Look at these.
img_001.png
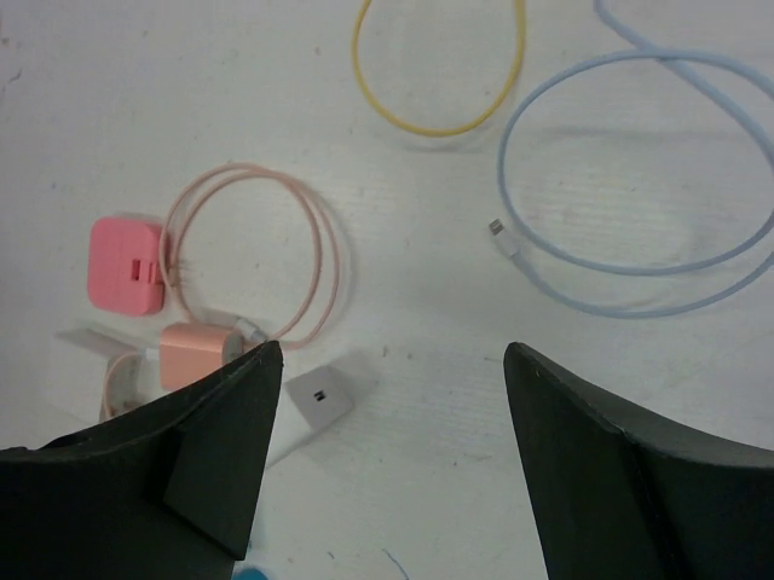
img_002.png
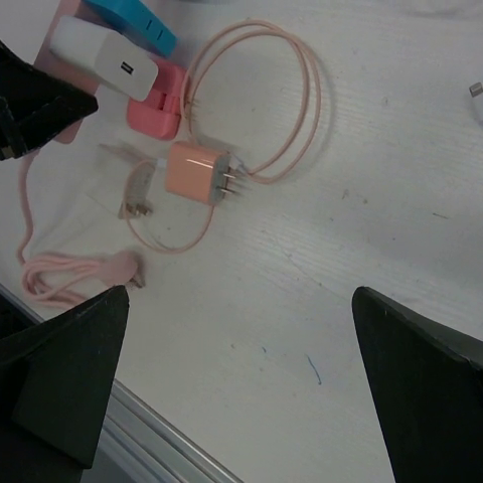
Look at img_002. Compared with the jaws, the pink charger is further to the left in the image.
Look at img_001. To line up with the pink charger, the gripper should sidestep left.
